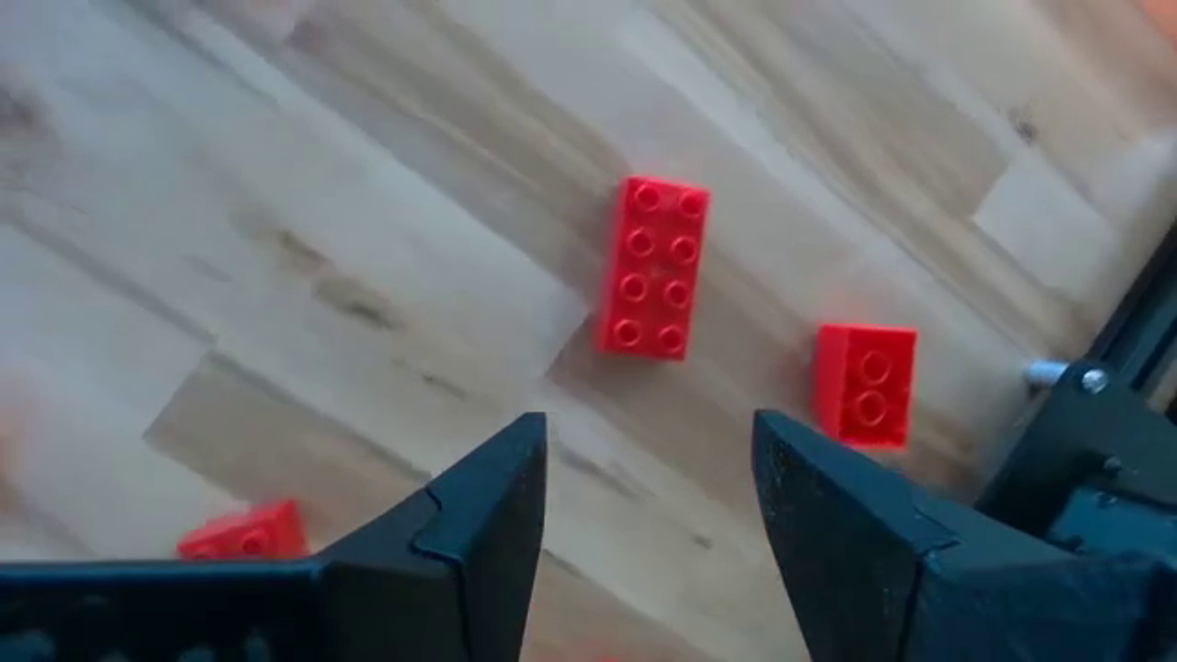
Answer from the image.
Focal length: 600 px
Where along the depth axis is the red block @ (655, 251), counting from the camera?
Maybe 21.7 cm.
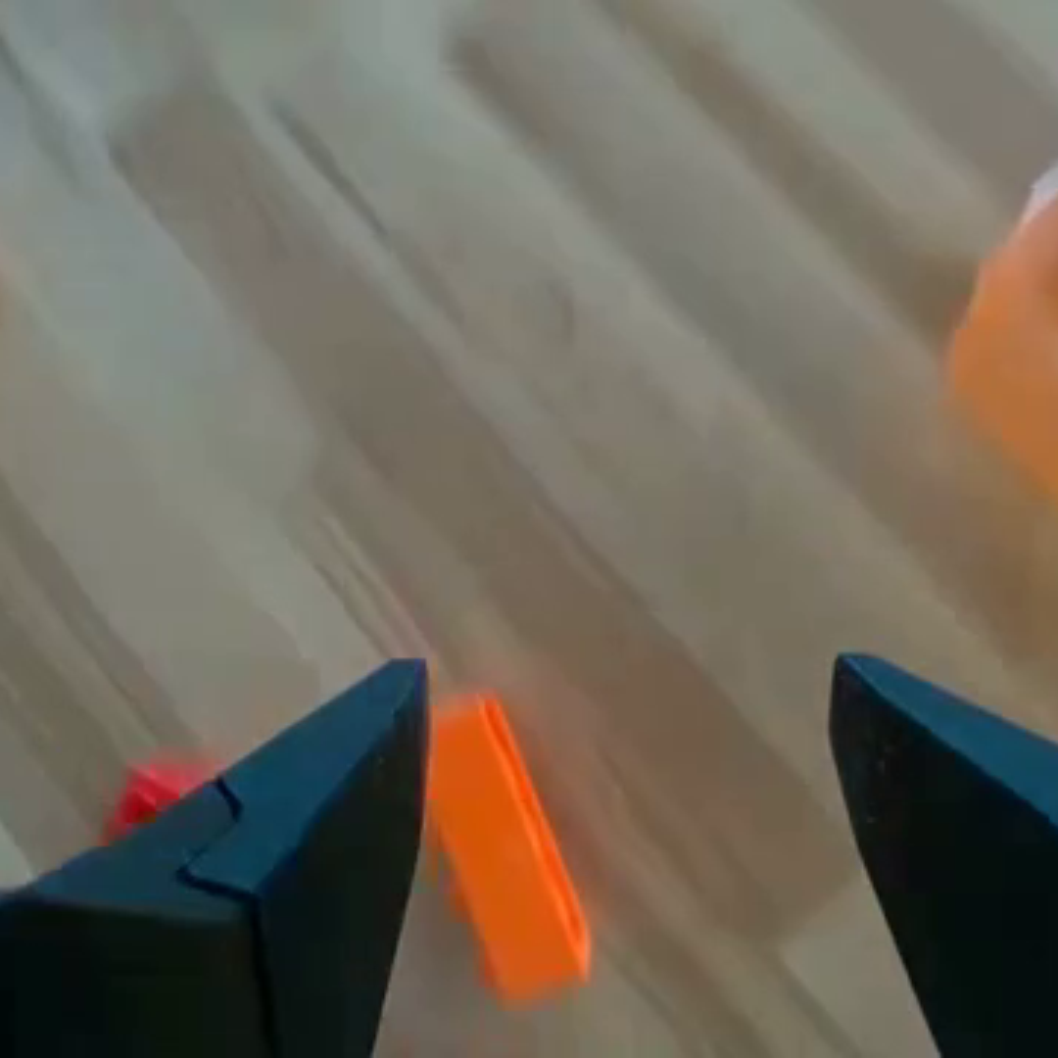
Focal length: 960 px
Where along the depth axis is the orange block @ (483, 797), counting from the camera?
Maybe 21.7 cm.
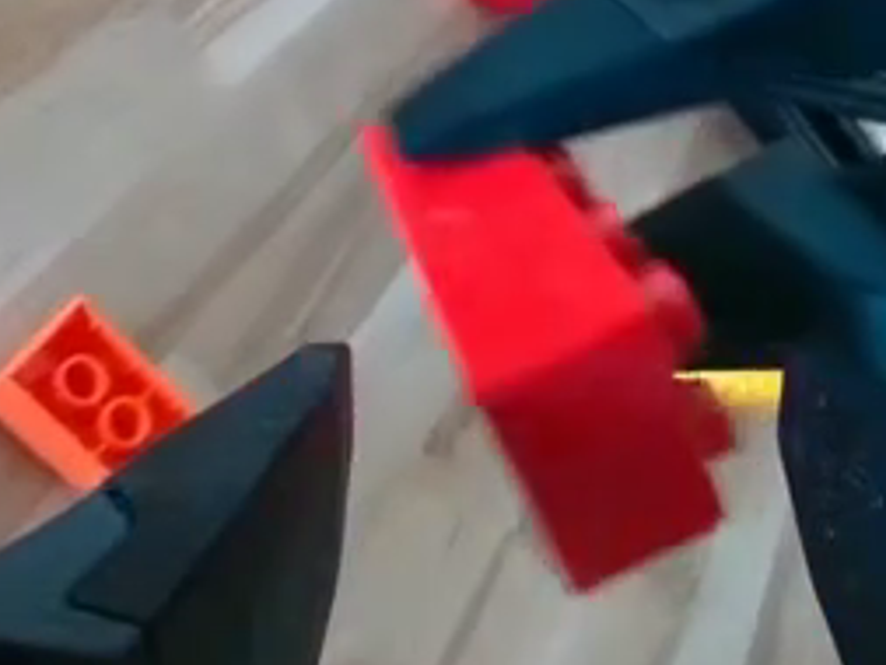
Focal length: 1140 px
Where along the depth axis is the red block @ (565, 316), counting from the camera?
Maybe 11.3 cm.
